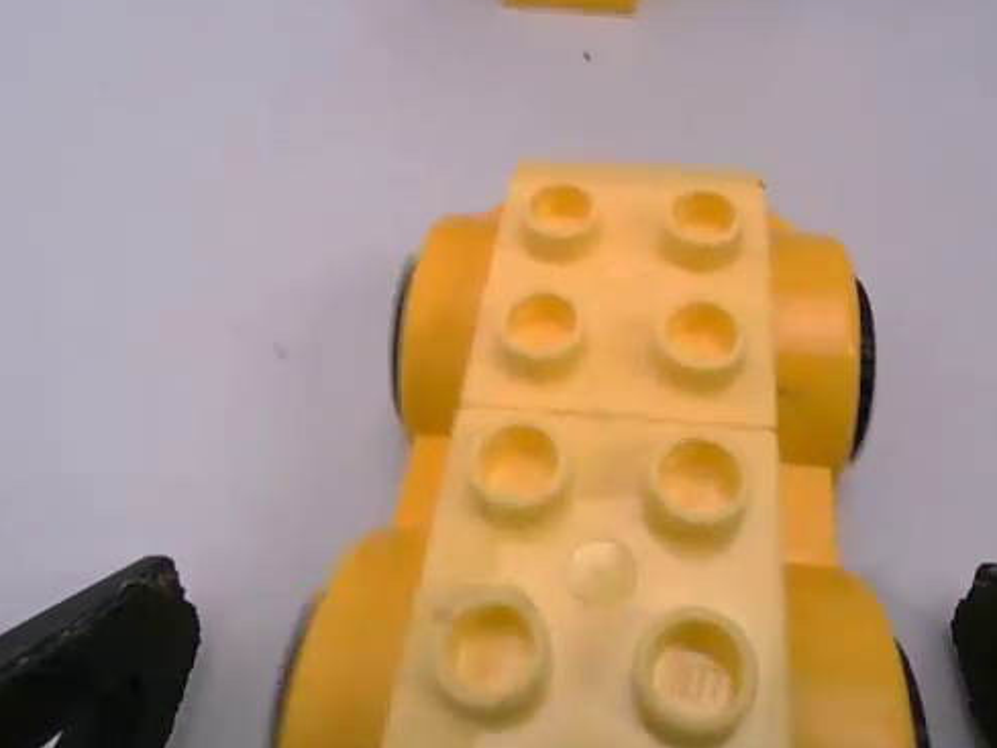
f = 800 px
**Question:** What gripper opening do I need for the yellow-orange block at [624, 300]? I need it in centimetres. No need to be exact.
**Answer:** ~3 centimetres.

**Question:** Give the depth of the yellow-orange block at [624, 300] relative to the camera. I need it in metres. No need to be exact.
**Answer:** ~0.09 metres.

